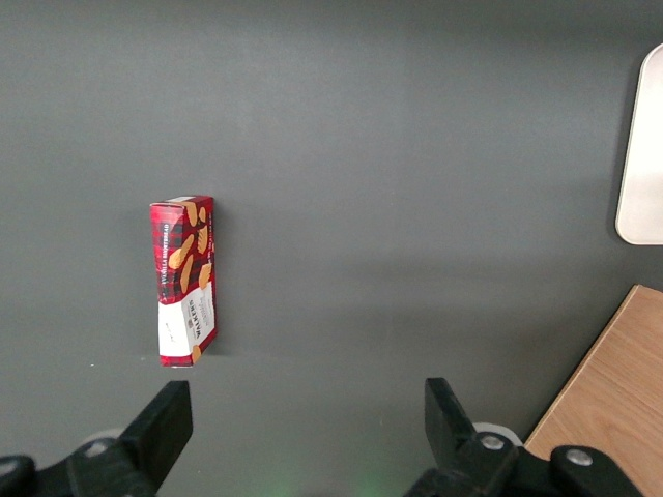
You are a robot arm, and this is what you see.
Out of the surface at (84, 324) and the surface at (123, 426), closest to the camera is the surface at (84, 324).
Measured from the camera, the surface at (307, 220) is 545 millimeters away.
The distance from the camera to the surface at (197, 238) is 490 millimeters.
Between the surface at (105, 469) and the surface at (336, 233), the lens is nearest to the surface at (105, 469).
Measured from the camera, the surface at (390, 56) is 498 millimeters away.
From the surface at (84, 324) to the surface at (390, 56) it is 553 millimeters.
